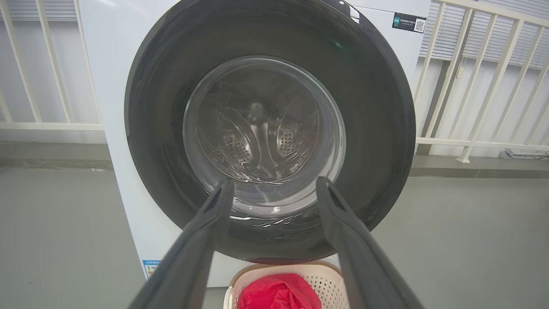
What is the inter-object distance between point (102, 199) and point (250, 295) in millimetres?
827

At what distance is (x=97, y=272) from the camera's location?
0.589 metres

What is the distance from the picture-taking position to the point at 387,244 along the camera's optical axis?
77.1cm

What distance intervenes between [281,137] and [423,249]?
75.1 centimetres

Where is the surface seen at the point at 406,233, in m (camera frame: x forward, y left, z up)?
(0.849, -0.537, -0.342)

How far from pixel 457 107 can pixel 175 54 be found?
5.877 ft

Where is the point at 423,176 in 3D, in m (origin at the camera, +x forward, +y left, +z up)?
(1.389, -0.994, -0.178)

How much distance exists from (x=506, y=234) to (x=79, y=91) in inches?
83.06

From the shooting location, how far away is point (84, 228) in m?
0.738

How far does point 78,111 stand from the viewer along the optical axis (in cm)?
104.3

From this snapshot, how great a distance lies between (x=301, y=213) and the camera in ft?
1.448

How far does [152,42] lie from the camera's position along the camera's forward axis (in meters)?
0.302

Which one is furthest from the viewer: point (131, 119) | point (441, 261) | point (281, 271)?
point (441, 261)

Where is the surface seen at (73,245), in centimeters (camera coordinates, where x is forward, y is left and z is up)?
(66.6, 68.1, -32.2)

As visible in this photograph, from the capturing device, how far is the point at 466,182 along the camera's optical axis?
1328 mm

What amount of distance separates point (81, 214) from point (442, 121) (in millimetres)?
2112

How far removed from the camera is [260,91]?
15.25 inches

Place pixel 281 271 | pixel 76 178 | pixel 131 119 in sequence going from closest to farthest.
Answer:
pixel 131 119 → pixel 281 271 → pixel 76 178

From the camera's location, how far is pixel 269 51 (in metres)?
0.333

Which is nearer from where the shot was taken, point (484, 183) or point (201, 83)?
point (201, 83)

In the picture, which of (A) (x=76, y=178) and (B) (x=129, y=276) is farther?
(A) (x=76, y=178)

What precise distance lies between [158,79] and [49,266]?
0.730 m
